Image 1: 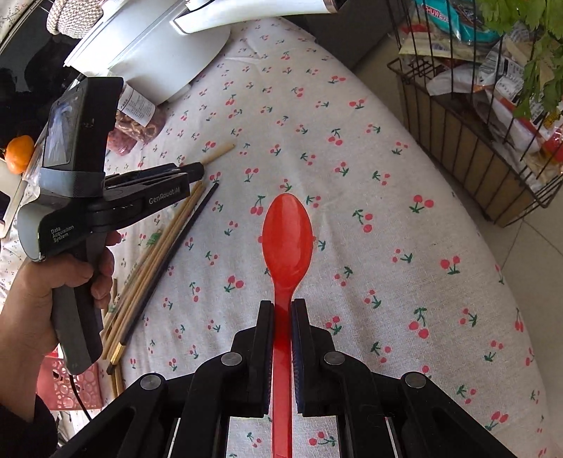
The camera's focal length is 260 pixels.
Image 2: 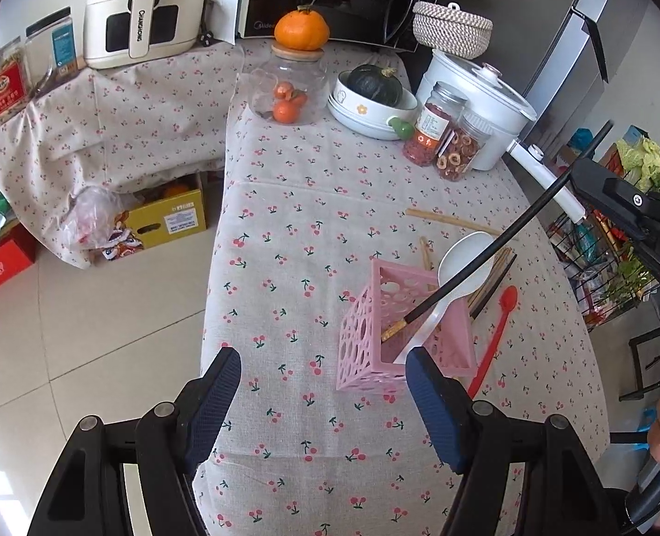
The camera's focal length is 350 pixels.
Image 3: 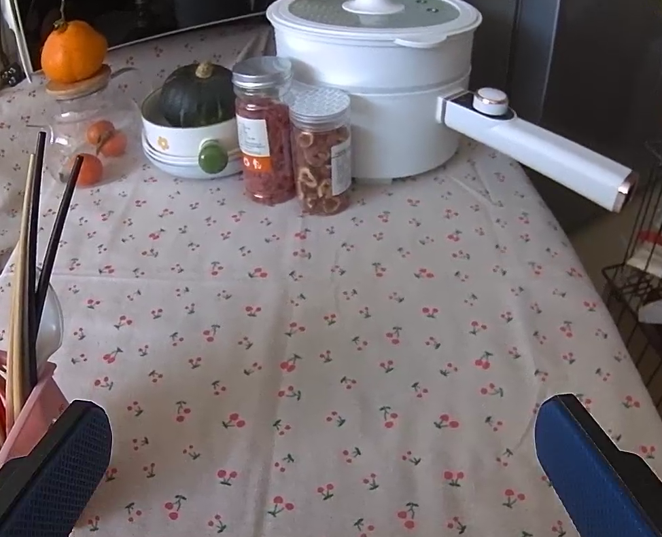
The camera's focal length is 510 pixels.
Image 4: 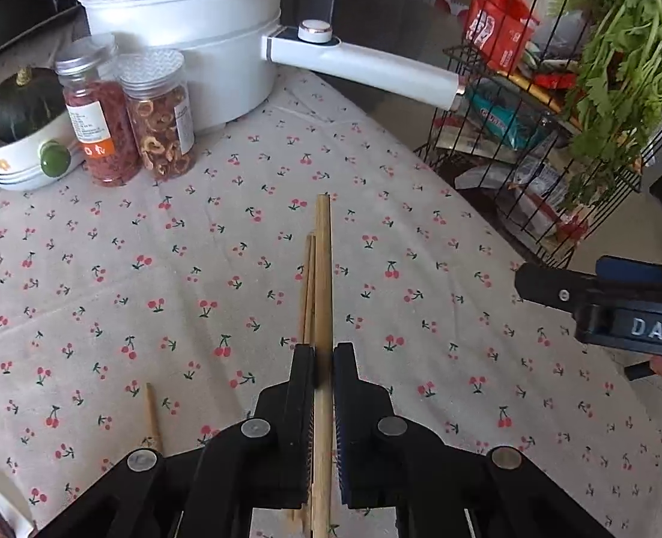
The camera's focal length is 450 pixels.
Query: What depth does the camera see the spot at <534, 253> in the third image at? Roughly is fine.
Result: 0.48 metres
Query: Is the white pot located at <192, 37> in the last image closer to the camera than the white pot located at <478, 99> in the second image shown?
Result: yes
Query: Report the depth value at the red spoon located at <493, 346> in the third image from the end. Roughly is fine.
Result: 0.30 metres
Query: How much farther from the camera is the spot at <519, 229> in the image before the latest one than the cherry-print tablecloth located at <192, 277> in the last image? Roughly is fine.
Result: 0.22 metres
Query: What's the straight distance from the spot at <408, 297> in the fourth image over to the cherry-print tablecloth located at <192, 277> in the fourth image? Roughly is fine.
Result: 0.18 metres
